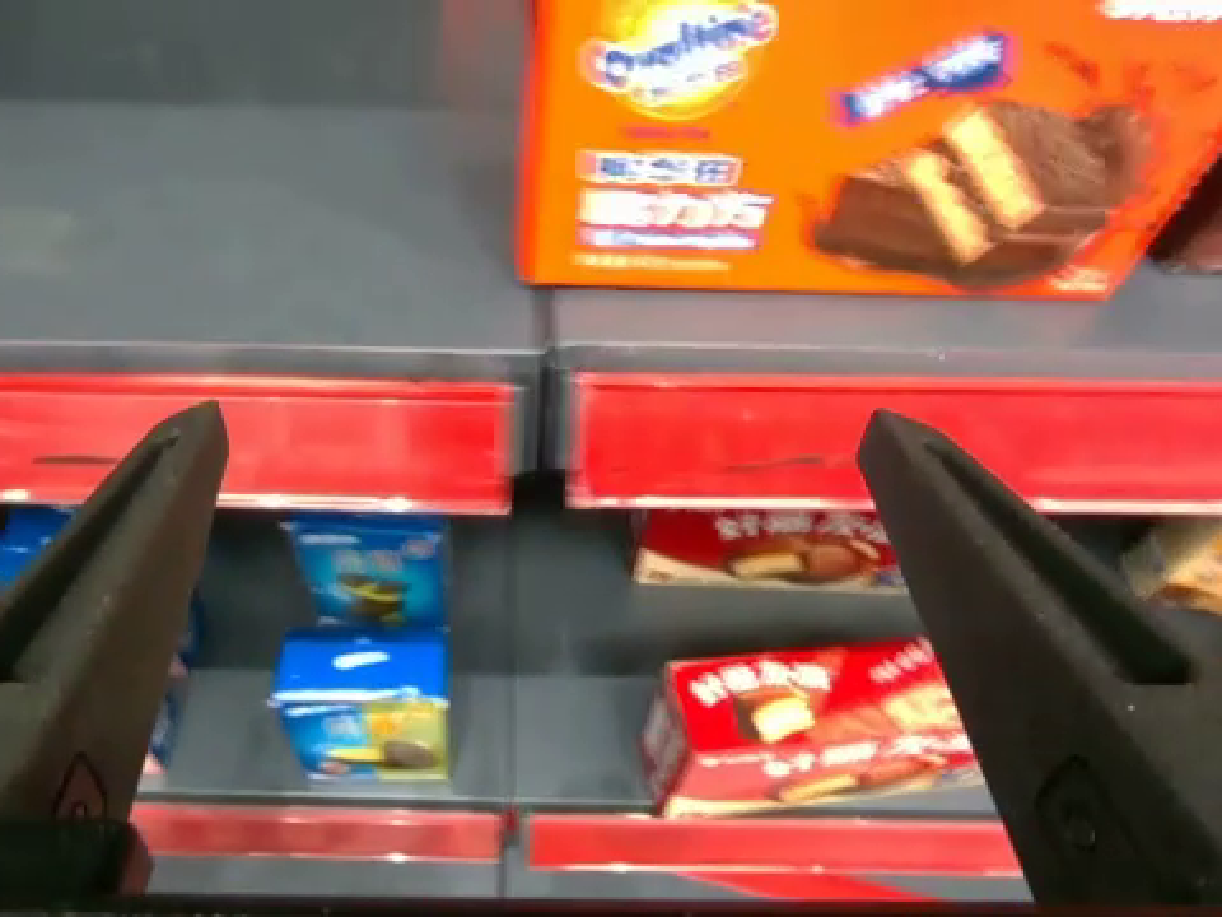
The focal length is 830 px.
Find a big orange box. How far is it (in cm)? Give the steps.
Location: (938, 149)
Endpoints: (528, 149), (1218, 149)
Size in the image = 1218 - 528 = 690 px
Physical size ≈ 17.5 cm
Distance = focal length × physical size / size in the image = 830 × 17.5 / 690 = 21.1 cm
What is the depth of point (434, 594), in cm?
56.8
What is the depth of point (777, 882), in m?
0.58
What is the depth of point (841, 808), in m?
0.55
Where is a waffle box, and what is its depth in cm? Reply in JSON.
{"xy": [803, 727], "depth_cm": 47.3}
